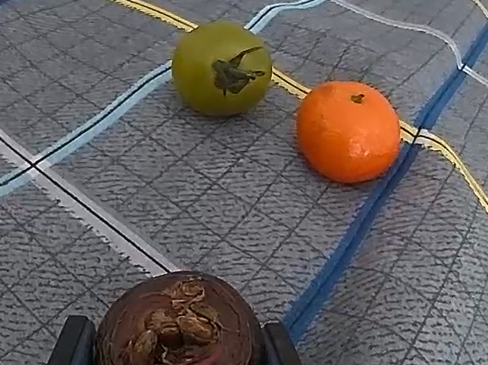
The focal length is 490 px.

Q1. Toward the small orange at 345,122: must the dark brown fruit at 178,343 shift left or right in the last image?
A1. right

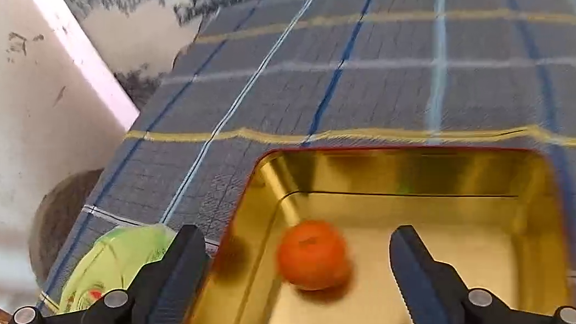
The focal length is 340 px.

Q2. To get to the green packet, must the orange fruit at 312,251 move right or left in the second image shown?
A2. left

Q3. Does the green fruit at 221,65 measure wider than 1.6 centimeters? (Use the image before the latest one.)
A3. Yes

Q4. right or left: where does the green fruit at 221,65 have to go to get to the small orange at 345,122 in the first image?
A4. right

